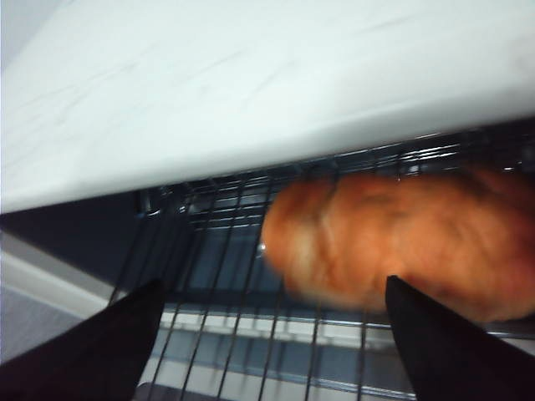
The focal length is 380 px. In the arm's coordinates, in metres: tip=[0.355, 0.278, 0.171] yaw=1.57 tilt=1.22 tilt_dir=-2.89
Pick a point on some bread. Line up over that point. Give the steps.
Bread: at (393, 238)
Spot straight below the gripper: (277, 289)
Offset right in the picture ~ 0.037 m
Offset up in the picture ~ 0.017 m
Picture right, in the arm's axes = (cos(yaw), sin(yaw)) = (cos(1.57), sin(1.57)) = (0.001, 1.000)
Picture up, in the arm's axes = (-sin(yaw), cos(yaw)) = (-1.000, 0.001)
Move = offset right * picture right + offset up * picture up = 0.037 * (0.001, 1.000) + 0.017 * (-1.000, 0.001) = (-0.017, 0.037) m
New position = tip + move = (0.355, 0.278) + (-0.017, 0.037) = (0.338, 0.315) m
Distance to move = sqrt((-0.017)**2 + 0.037**2) = 0.041 m
Lined up to begin with (within 0.02 m)? 0.041 >= 0.02, so no
